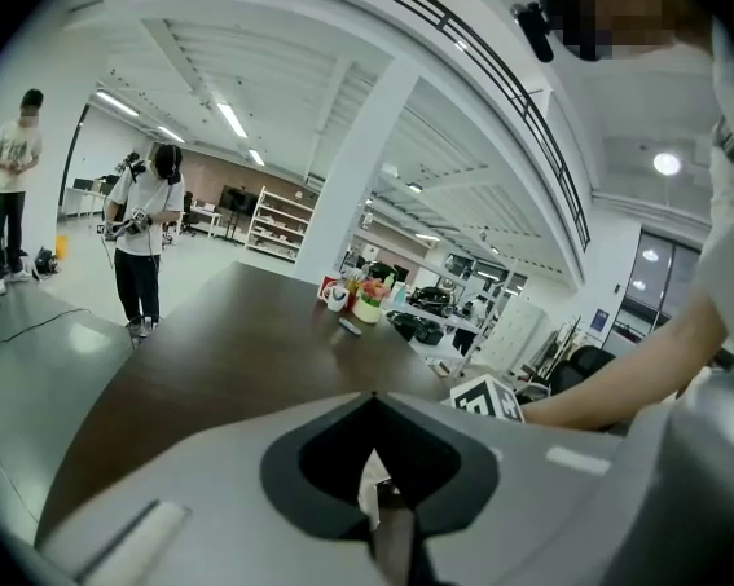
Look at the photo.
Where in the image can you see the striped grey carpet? Not found
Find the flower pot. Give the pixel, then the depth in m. 369,313, 0.8 metres
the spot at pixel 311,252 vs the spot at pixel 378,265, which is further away The spot at pixel 378,265
